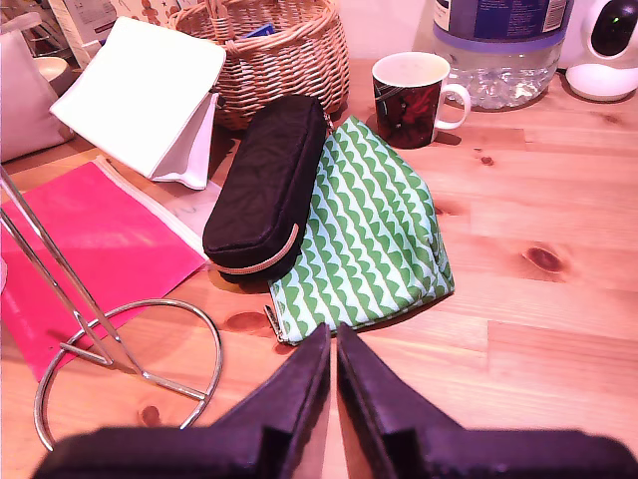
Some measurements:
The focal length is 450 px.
Camera-to-wicker basket range, in centimeters? Tell me briefly.
Answer:
47.6 centimetres.
What's the distance between the spot at pixel x=589, y=311 and the spot at pixel x=430, y=211, in centimeters? Answer in a sentence.
Answer:
The distance is about 14.1 centimetres.
Give a pixel on a mug, and its distance along the optical axis in centimeters.
Answer:
x=409, y=95, 46.3 centimetres
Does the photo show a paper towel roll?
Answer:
No.
